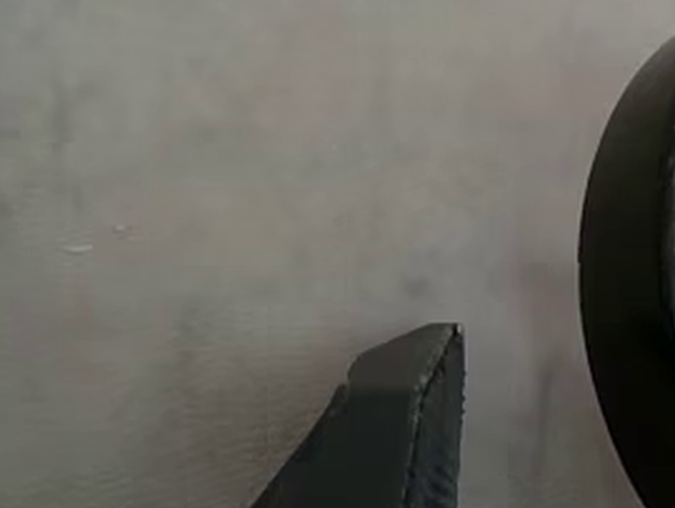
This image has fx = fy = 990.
Input: which one closer to camera, pixel (6, 389) or pixel (468, 106)?
Output: pixel (6, 389)
Input: Please tell me the depth of pixel (441, 346) as seen from the camera. Give it in centimeters. Just the number.
Output: 10.5
Input: I want to know how far pixel (513, 439) is from the camera. Give it in centimeters. Just the number.
Output: 11.5
Input: What's the camera's distance to pixel (653, 181), in centimeters? Just the number.
Output: 10.1
Input: Would pixel (668, 499) be farther from the viewpoint than pixel (401, 471)? Return a boolean.
Output: True
